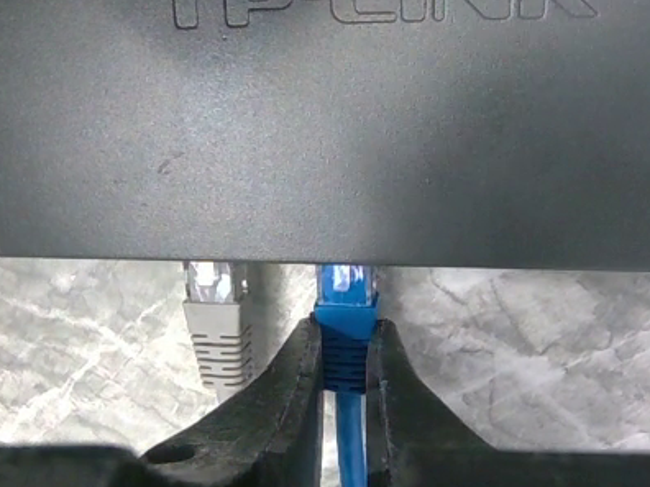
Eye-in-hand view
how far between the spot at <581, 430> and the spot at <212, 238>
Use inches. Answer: 3.8
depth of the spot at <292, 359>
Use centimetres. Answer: 11.2
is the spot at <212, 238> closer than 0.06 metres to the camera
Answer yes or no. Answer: no
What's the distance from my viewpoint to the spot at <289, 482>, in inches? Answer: 2.5
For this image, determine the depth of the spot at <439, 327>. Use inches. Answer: 5.9
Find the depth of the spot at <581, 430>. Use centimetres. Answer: 15.0
